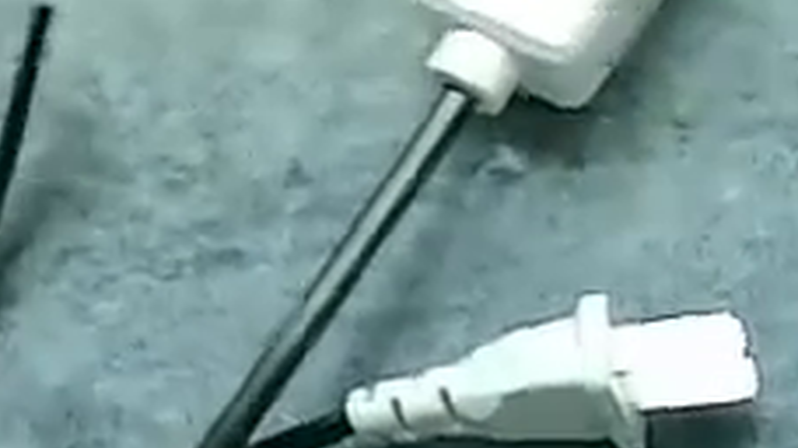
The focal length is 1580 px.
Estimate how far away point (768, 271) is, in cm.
22.0
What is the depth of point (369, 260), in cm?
22.1
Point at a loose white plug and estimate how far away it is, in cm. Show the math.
Position in the image: (572, 376)
Edge pixels: (426, 369), (758, 378)
Span in pixels = √((758 - 426)² + (378 - 369)²) = 332 px
Real span ≈ 4.4 cm
Distance = focal length · real span / span in pixels = 1580 · 4.4 / 332 = 20.9 cm
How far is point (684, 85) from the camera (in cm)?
22.8
